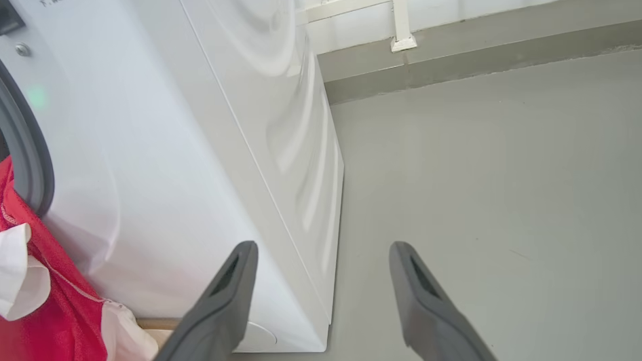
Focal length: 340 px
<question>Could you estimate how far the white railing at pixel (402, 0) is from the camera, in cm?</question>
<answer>90.1 cm</answer>
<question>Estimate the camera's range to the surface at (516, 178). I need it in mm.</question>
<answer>605 mm</answer>
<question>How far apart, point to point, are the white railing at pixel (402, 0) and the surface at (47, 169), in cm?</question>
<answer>89.8 cm</answer>
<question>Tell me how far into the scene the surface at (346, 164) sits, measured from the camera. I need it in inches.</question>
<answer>30.3 in</answer>
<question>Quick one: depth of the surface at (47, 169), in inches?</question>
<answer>11.0 in</answer>
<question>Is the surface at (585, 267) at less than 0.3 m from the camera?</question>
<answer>No</answer>
